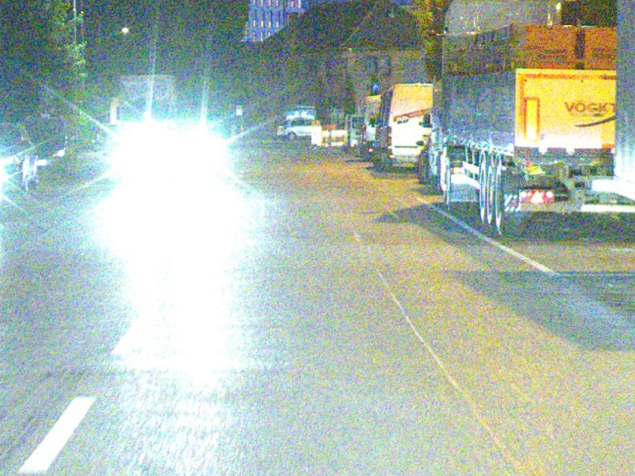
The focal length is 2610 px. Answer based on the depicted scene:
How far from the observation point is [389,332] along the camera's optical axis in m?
18.7

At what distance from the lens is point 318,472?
11122 millimetres

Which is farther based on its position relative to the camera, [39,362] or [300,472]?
[39,362]

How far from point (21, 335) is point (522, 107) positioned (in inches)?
672

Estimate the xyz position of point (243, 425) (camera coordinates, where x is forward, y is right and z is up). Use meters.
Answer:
(12.96, -0.37, -0.92)

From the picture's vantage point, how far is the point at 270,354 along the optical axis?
55.9ft

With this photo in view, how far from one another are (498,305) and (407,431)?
9.13 metres

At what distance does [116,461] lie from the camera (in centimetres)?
1152

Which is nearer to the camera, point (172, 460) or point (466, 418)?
point (172, 460)

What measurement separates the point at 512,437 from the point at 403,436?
0.52 m

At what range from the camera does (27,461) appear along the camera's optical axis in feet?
37.9

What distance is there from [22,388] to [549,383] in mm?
3028

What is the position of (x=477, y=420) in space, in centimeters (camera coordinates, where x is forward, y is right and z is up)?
(1309, 80, -91)

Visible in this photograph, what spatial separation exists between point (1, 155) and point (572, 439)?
38.5 meters

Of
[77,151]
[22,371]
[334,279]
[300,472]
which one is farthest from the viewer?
[77,151]

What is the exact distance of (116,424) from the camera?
13.0 meters

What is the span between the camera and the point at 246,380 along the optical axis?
15116mm

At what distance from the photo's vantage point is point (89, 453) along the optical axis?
11755mm

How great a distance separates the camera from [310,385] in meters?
14.8

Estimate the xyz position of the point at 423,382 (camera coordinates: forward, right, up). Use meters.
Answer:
(15.06, 0.61, -0.82)

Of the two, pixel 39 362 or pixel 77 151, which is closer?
pixel 39 362

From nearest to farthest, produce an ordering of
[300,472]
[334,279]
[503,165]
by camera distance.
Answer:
[300,472] < [334,279] < [503,165]

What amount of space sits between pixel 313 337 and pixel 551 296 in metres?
4.76
